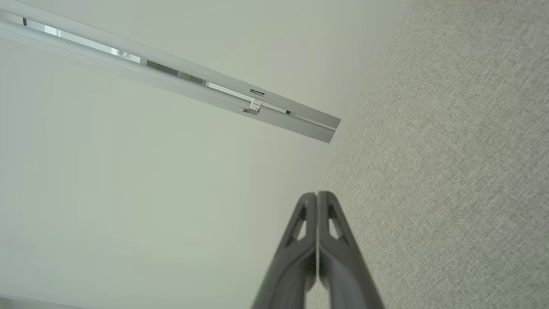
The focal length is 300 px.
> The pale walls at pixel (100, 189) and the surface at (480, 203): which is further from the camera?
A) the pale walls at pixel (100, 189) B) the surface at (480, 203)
A)
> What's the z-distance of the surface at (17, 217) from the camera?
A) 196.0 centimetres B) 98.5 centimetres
B)
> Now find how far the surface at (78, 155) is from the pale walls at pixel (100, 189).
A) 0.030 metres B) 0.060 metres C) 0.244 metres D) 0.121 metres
D)
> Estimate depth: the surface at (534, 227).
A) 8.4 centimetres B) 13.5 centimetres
B)
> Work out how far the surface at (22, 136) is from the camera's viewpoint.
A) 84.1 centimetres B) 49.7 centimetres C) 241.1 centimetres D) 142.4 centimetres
A)
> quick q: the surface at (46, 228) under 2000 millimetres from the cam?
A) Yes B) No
A)
